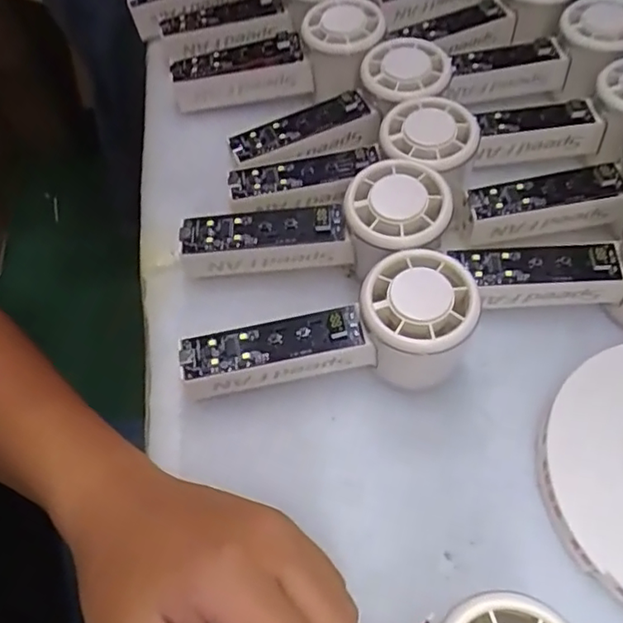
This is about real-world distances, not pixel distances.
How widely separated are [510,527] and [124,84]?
62.3 cm

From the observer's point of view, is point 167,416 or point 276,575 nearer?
point 276,575

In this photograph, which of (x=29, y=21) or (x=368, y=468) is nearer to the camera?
(x=368, y=468)

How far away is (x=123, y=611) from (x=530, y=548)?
0.186 m

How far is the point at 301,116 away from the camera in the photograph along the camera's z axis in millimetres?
389

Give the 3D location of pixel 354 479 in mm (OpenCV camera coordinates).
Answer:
(22, 84, 299)

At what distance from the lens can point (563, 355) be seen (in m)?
0.334

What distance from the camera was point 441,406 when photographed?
1.067 feet

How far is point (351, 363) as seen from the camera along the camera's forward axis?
1.022 ft

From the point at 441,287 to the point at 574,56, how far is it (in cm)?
24.7

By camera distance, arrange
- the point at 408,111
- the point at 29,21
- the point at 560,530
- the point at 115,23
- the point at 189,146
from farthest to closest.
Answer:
1. the point at 29,21
2. the point at 115,23
3. the point at 189,146
4. the point at 408,111
5. the point at 560,530

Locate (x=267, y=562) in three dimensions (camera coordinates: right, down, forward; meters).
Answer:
(-0.016, 0.090, 0.213)

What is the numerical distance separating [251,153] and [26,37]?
872 mm

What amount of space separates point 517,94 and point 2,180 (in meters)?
1.200

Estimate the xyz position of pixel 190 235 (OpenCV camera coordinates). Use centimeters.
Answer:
(-6.9, -4.3, 33.7)

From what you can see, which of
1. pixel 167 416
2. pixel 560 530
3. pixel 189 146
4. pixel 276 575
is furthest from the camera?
pixel 189 146

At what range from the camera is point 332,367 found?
30.9 cm

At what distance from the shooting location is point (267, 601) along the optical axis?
20.4 cm

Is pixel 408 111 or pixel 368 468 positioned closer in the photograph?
pixel 368 468

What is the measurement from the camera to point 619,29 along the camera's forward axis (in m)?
0.406

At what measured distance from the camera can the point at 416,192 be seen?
318mm

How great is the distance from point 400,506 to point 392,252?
128mm

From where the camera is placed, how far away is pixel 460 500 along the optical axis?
0.296 meters
